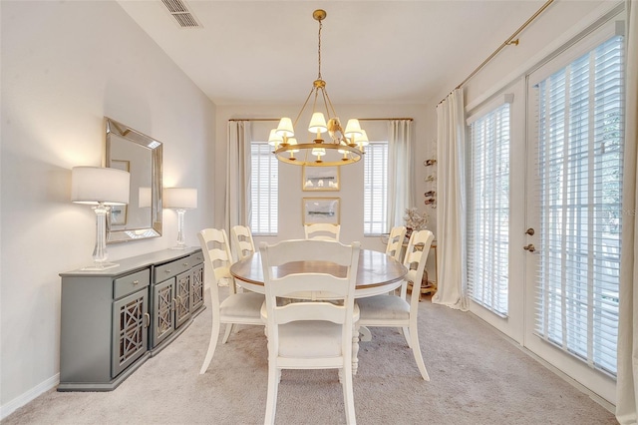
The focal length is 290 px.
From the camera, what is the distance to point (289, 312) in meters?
1.43

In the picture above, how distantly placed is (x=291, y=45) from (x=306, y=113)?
1.60 m

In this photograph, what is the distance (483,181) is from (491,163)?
0.70 ft

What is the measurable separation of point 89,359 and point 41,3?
222cm

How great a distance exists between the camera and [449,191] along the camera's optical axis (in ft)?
11.4

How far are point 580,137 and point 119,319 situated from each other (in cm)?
324

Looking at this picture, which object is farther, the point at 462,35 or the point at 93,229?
the point at 462,35

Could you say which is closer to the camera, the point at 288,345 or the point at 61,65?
the point at 288,345

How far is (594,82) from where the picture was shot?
1.78 meters

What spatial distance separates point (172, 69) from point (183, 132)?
0.71 meters

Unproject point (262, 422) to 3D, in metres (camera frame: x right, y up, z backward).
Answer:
(-0.30, -1.12, -1.54)

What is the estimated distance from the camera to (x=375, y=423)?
5.01 feet

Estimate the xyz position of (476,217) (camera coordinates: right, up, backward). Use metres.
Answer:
(1.72, -0.06, -3.17)

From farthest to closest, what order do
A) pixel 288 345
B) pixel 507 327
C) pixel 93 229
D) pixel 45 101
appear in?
pixel 507 327 > pixel 93 229 > pixel 45 101 > pixel 288 345

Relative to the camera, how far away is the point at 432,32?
2787 millimetres

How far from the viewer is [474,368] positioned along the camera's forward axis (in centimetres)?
207

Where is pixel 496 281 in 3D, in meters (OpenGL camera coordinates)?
(1.71, -0.67, -2.78)

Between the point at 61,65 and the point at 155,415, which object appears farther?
the point at 61,65

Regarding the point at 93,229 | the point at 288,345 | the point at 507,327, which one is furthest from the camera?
the point at 507,327

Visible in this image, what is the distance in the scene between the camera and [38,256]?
177 cm

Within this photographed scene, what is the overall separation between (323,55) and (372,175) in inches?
79.2

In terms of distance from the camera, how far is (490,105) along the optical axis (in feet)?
9.32

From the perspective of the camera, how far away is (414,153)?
4.58m
